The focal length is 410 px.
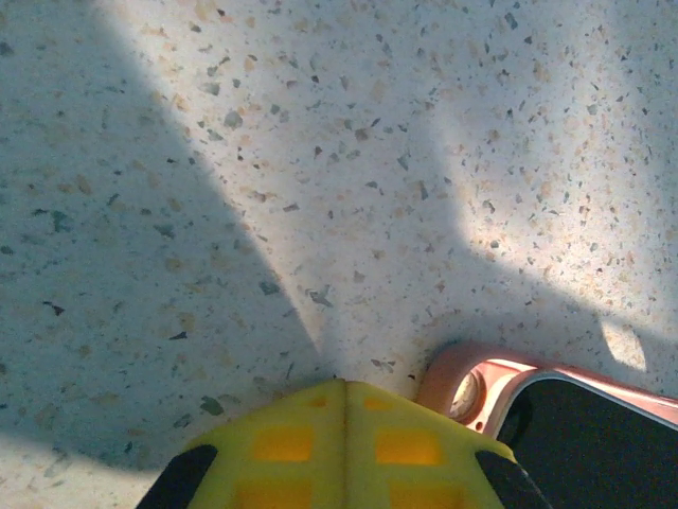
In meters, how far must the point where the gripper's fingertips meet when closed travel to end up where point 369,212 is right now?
0.044

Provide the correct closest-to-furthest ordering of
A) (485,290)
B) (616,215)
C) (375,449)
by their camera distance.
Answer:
(375,449) < (485,290) < (616,215)

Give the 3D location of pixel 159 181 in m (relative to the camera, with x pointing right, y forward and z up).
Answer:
(-0.034, 0.078, 0.014)

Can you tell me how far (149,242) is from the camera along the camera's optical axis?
0.078 metres

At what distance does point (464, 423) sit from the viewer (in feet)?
0.355

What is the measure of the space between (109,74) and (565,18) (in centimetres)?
12.5

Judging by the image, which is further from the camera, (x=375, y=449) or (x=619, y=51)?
(x=619, y=51)

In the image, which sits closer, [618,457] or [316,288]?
[316,288]

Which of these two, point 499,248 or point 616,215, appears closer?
point 499,248

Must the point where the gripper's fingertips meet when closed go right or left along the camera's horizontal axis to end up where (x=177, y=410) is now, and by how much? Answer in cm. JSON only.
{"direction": "left", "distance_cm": 3.3}

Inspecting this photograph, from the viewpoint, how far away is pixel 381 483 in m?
0.057

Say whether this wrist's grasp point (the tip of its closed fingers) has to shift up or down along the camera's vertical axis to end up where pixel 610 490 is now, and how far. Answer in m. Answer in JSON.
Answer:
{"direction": "down", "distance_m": 0.037}

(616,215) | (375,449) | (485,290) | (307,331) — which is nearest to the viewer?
(375,449)

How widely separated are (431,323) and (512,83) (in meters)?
0.070

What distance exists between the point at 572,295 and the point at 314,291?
0.086 meters

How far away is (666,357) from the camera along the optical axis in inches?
5.94

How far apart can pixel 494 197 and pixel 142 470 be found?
104mm

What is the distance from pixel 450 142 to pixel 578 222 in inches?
2.13

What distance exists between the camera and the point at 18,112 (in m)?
0.069

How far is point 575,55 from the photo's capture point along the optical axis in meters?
0.124

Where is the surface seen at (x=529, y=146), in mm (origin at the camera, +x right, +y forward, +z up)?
(55, 118, 31)

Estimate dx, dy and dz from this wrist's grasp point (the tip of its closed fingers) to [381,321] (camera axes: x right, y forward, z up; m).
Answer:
(0.009, 0.006, 0.018)

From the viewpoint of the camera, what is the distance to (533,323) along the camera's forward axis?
12.1cm

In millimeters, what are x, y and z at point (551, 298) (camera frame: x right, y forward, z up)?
(64, 124, -13)

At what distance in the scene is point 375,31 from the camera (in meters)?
0.096

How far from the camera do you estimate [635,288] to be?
0.141 meters
